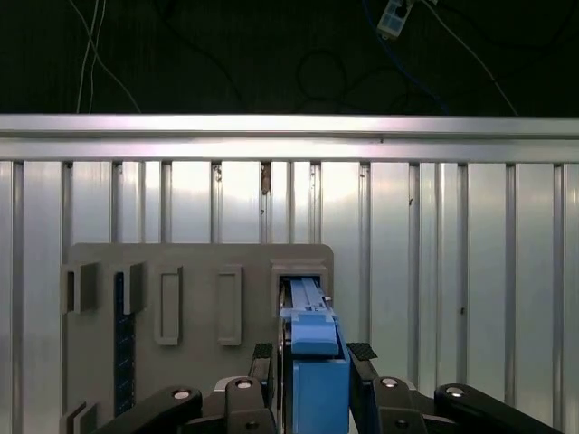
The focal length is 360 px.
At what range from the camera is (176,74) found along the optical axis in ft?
3.639

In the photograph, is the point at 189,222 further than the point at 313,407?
Yes

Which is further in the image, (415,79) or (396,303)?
(415,79)

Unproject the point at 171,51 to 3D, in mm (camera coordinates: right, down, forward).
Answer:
(-360, -526, 1109)

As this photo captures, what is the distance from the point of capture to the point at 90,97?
1112 millimetres

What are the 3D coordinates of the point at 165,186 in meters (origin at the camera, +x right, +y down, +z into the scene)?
(-0.099, -0.028, 0.291)

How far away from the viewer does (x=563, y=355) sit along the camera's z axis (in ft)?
0.947

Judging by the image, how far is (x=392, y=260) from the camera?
0.949ft

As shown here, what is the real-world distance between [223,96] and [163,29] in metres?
0.283

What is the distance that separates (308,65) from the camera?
1.108 m

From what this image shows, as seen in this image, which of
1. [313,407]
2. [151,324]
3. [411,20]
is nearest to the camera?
[313,407]

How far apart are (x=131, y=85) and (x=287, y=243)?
105.2 centimetres

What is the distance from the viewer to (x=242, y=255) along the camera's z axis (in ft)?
0.913

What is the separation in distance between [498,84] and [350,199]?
3.613 ft

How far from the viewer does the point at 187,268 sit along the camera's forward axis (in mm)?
278

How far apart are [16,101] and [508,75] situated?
1.544m

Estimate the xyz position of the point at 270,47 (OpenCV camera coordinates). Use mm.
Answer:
(-51, -538, 1107)

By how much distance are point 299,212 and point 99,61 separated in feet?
3.711

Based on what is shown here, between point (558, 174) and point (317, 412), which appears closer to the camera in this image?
point (317, 412)

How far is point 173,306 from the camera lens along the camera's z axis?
0.270 meters

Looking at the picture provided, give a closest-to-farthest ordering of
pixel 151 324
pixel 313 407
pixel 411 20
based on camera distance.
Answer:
pixel 313 407 < pixel 151 324 < pixel 411 20

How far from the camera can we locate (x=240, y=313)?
269mm

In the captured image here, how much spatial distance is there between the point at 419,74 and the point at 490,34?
0.260m
